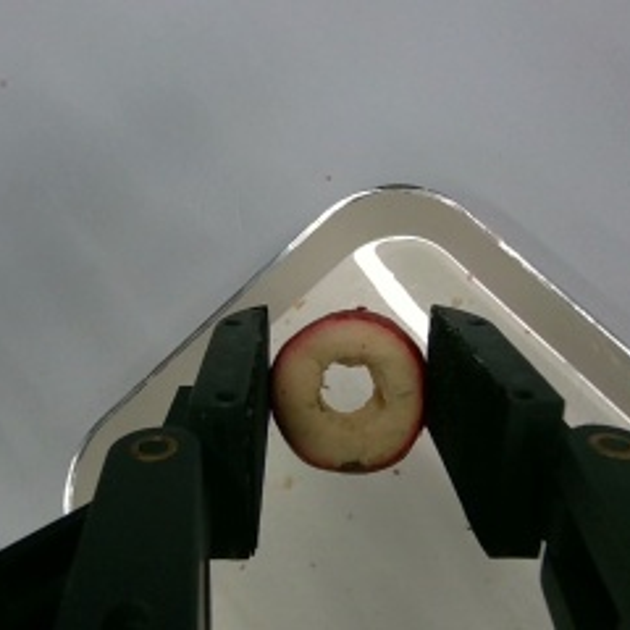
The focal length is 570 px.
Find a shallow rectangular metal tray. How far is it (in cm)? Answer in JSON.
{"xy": [368, 560], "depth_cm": 15.9}
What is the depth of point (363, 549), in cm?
16.0
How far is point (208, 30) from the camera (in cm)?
22.8
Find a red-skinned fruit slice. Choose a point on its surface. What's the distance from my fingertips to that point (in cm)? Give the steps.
Where the fingertips would meet: at (346, 347), depth ≈ 11.2 cm
Red-skinned fruit slice: at (358, 439), depth ≈ 8.3 cm
Forward = object depth - fingertip depth = 8.3 - 11.2 = -2.9 cm
Right of the fingertips ≈ 0.0 cm
Down from the fingertips ≈ 1.2 cm
Total distance = sqrt(forward^2 + right^2 + down^2) = sqrt((-2.9)^2 + 0.0^2 + 1.2^2) = 3.1 cm
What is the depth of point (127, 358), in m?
0.198
